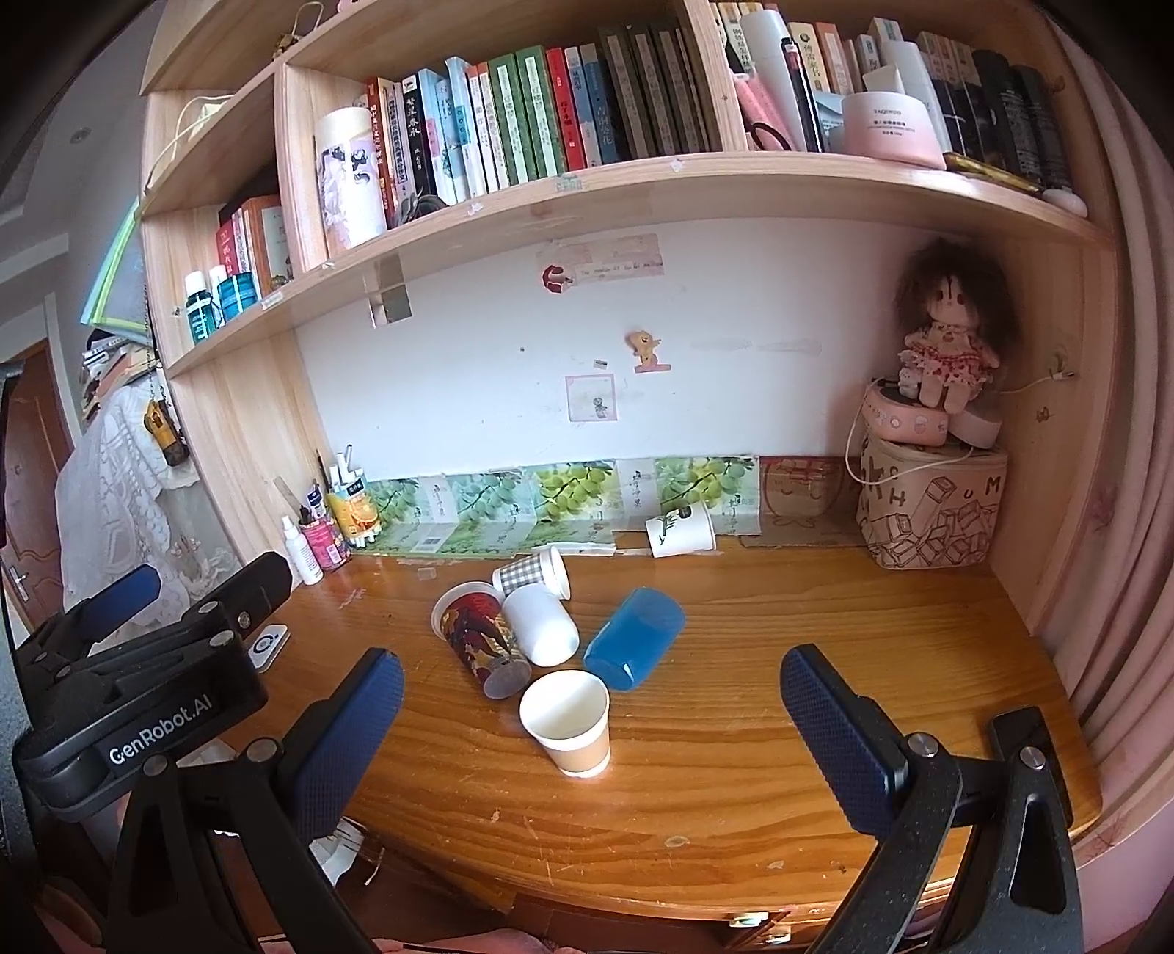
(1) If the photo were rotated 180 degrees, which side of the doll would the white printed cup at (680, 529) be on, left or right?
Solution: right
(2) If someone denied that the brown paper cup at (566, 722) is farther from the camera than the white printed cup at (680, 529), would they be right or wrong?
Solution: right
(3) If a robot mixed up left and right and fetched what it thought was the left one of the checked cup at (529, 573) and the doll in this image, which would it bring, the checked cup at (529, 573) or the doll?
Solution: the doll
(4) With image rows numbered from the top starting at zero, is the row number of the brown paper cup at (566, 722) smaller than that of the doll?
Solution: no
